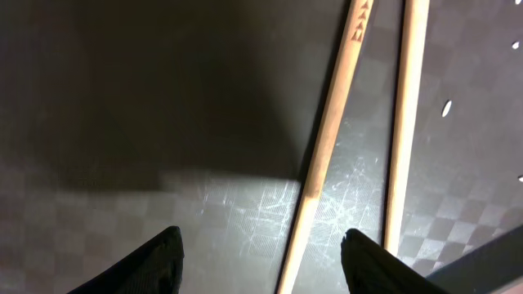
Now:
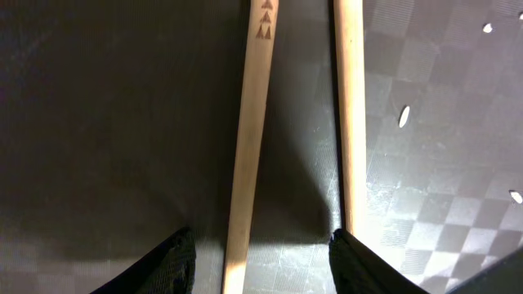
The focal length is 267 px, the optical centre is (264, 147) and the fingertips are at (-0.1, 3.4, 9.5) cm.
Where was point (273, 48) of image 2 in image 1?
[360, 49]
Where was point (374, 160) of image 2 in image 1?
[419, 142]
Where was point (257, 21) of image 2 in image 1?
[353, 27]
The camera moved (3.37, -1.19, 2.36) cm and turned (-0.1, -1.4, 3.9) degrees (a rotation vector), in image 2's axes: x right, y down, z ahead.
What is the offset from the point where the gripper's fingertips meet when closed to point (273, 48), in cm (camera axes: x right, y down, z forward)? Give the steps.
In image 1: (360, 49)
Lens distortion: small
Without the rotation = (360, 49) rotated by (0.1, 1.4, -3.9) degrees = (360, 41)
Disparity in x = 360 - 273 = 87 px
Pixels from centre = 360 - 264 = 96 px
Depth = (focal length * move right - pixels from centre * move ahead) / disparity = (267 * 3.37 - 96 * 2.36) / 87 = (899.79 - 226.56) / 87 = 673.23 / 87 = 7.7 cm
Right of the camera = (x - centre x) * depth / focal length = (273 - 264) * 7.7 / 267 = 0.3 cm
Down from the camera = (y - centre y) * depth / focal length = (48 - 147) * 7.7 / 267 = -2.9 cm
From the fingertips = (right, down, depth) - fingertips = (0.3, -2.9, 7.7) - (-0.1, 3.4, 9.5) = (0.4, -6.3, -1.8) cm
Is that point where the fingertips would close? no
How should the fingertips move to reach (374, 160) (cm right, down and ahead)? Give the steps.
In image 1: (419, 142)
Lens distortion: small
Without the rotation = (419, 142) rotated by (0.1, 1.4, -3.9) degrees = (427, 131)
Disparity in x = 427 - 374 = 53 px
Pixels from centre = 427 - 264 = 163 px
Depth = (focal length * move right - pixels from centre * move ahead) / disparity = (267 * 3.37 - 163 * 2.36) / 53 = (899.79 - 384.68) / 53 = 515.11 / 53 = 9.7 cm
Right of the camera = (x - centre x) * depth / focal length = (374 - 264) * 9.7 / 267 = 4.0 cm
Down from the camera = (y - centre y) * depth / focal length = (160 - 147) * 9.7 / 267 = 0.5 cm
From the fingertips = (right, down, depth) - fingertips = (4.0, 0.5, 9.7) - (-0.1, 3.4, 9.5) = (4.1, -2.9, 0.2) cm
Is that point where the fingertips would close? no
